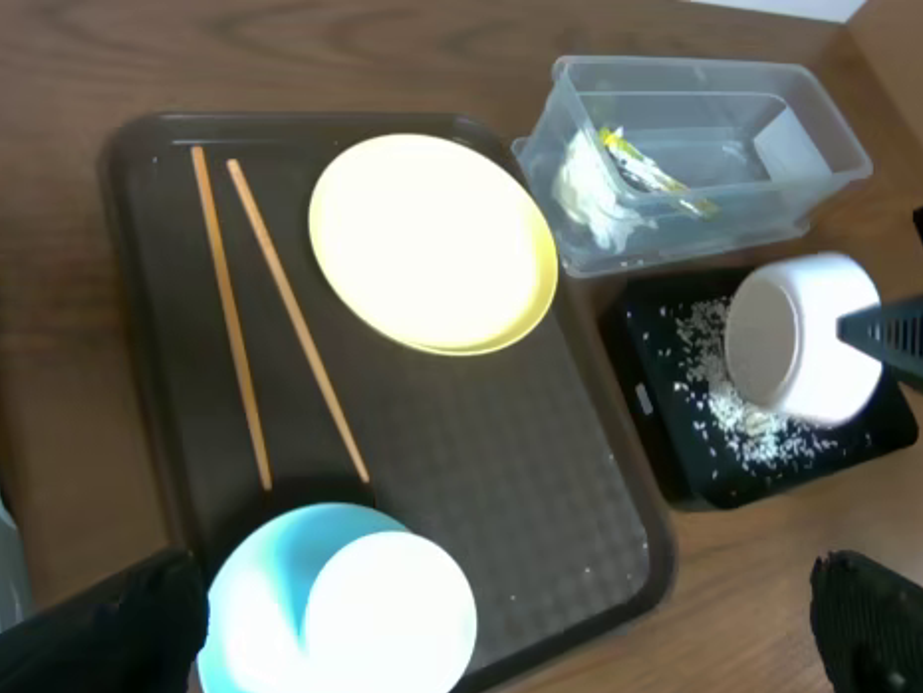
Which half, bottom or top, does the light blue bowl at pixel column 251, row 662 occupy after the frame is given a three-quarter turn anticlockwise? Top
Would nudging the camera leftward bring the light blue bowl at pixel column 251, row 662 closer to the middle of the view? Yes
